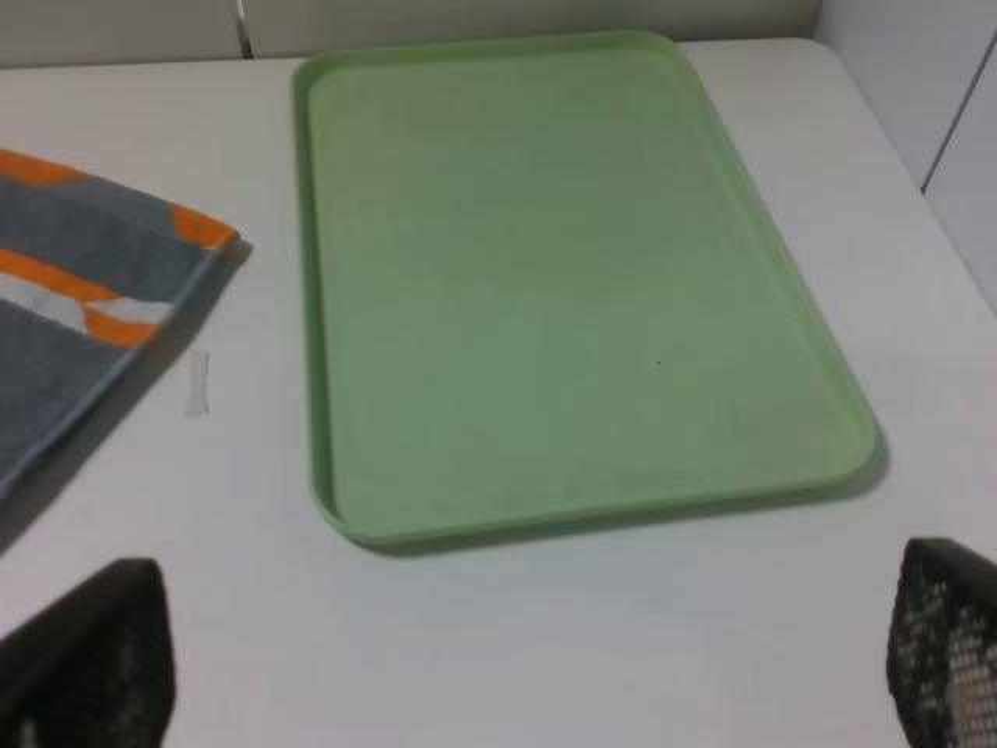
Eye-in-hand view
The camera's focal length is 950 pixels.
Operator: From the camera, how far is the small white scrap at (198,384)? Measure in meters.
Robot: 0.455
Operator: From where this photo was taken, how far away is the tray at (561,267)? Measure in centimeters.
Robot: 50.3
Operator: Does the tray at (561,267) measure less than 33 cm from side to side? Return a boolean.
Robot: True
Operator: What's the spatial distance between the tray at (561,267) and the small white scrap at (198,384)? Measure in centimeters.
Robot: 19.3
